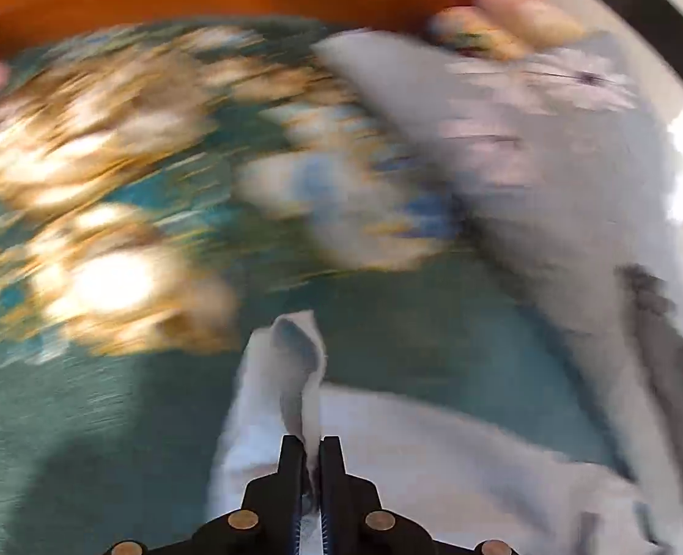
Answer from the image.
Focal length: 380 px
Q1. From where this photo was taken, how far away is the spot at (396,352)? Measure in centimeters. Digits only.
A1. 24.9

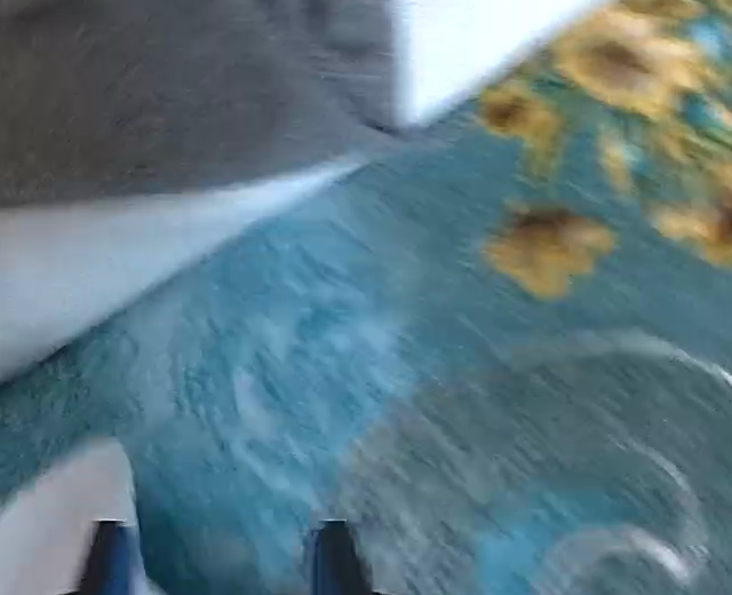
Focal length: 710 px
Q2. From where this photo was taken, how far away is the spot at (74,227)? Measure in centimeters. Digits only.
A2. 18.2

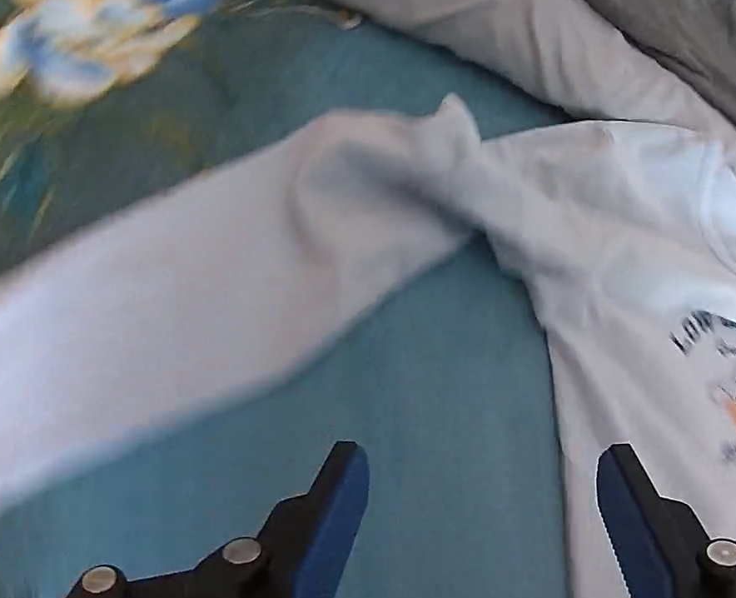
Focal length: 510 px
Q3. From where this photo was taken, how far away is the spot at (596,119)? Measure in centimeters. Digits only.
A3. 31.0

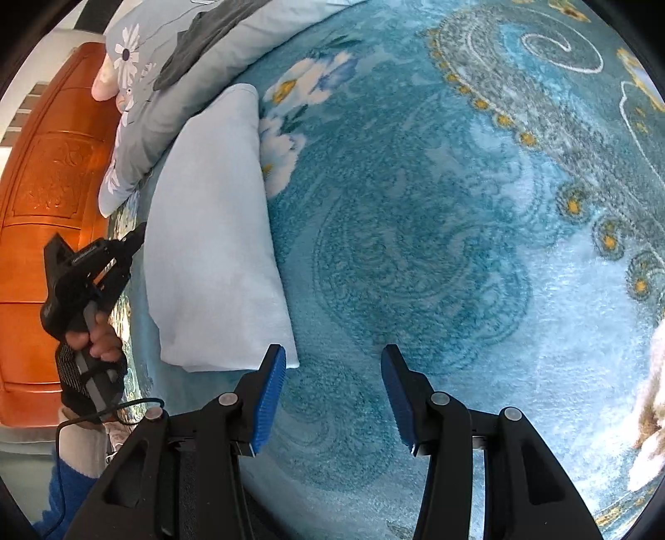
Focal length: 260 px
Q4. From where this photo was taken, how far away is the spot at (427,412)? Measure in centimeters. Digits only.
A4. 7.0

